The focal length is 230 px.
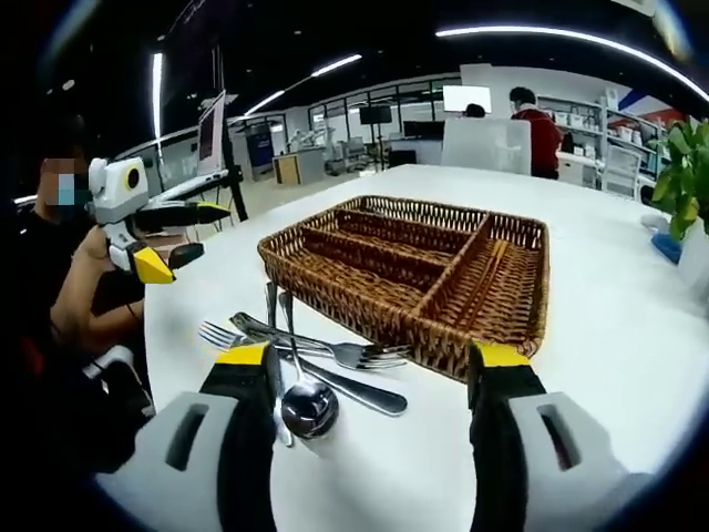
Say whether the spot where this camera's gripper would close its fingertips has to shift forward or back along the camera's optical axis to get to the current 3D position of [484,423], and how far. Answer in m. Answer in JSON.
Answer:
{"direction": "back", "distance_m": 0.070}

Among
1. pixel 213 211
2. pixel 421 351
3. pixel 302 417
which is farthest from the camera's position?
pixel 213 211

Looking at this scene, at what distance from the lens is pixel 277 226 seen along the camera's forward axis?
20.59 inches

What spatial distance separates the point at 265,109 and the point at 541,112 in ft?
19.214

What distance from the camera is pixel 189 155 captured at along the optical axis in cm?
415.6

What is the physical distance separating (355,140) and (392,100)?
1.326 metres

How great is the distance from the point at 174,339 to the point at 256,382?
25.8 cm

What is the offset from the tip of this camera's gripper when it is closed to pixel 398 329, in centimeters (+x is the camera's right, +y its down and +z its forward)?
(1.3, 0.8, 4.6)

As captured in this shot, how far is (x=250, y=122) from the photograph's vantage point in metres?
4.818

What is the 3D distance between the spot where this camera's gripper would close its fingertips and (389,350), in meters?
0.071

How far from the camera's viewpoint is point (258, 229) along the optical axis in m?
0.522

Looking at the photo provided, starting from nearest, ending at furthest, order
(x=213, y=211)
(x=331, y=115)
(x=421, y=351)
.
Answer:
(x=421, y=351), (x=213, y=211), (x=331, y=115)

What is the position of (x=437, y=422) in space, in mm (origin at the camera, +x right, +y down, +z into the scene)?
(48, 121, 123)

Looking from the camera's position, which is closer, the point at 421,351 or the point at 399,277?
the point at 421,351

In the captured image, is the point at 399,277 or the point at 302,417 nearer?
the point at 302,417

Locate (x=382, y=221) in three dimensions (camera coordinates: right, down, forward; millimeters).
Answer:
(24, -41, 360)

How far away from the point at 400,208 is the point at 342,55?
459.8 centimetres

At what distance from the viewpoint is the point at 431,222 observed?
0.394 meters

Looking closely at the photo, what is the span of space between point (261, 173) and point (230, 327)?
19.618 ft

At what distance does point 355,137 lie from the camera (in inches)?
194.64

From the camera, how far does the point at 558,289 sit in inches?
8.39

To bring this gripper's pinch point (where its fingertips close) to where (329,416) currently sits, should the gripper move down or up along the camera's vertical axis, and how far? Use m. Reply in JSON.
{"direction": "down", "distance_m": 0.050}

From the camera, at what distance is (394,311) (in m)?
0.168

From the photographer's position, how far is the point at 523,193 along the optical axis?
0.558 metres

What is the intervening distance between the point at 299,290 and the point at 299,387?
13.2cm

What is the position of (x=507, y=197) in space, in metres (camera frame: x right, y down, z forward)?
(0.369, -0.132, 0.527)
